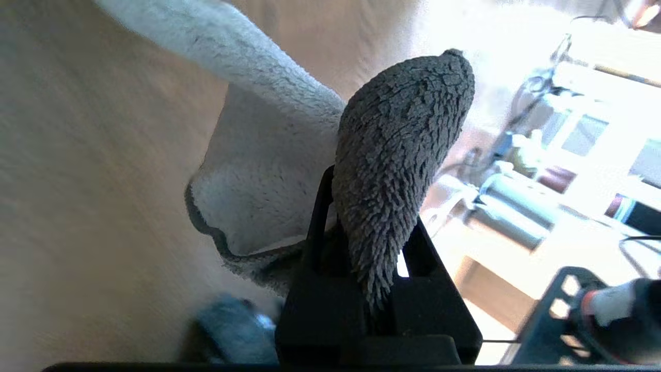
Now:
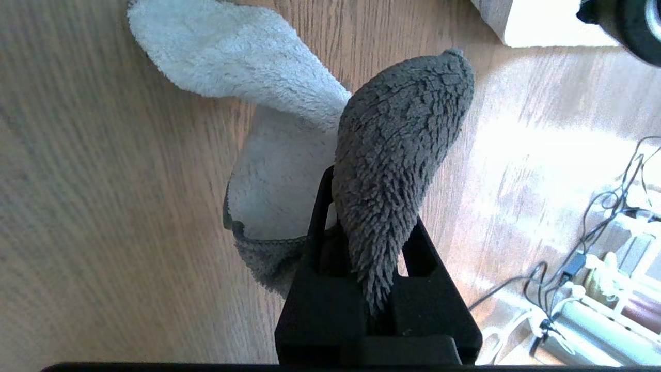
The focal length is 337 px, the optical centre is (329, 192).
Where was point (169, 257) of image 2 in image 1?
[121, 206]
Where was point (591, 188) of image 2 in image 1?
[525, 72]
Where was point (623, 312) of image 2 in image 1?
[539, 180]
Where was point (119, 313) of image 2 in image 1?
[88, 262]
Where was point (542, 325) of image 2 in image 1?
[474, 201]
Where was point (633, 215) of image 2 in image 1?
[557, 93]
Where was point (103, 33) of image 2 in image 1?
out of view
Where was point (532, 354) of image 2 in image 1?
[466, 223]
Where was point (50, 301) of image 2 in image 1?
[16, 265]
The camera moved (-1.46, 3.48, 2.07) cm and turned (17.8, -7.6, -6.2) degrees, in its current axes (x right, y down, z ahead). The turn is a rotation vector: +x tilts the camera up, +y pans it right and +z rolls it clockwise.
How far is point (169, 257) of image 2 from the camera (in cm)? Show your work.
Match in image 1: (121, 206)
Lens distortion: small
Corrected for the turn = (121, 206) rotated by (-17.8, 7.6, 6.2) degrees = (164, 290)
Parallax in y = 290 - 257 = 33 px
Pixels from centre = 290 - 192 = 98 px
Depth = (focal length · move down - pixels from centre · move ahead) / parallax = (337 · 3.48 - 98 · 2.07) / 33 = (1172.76 - 202.86) / 33 = 969.9 / 33 = 29.4 cm
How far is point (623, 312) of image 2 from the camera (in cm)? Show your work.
Match in image 1: (539, 180)
Lens distortion: small
Corrected for the turn = (539, 180) rotated by (-17.8, 7.6, 6.2) degrees = (615, 321)
Parallax in y = 321 - 312 = 9 px, too small to triangulate
Estimated depth ≈ 114.8 cm
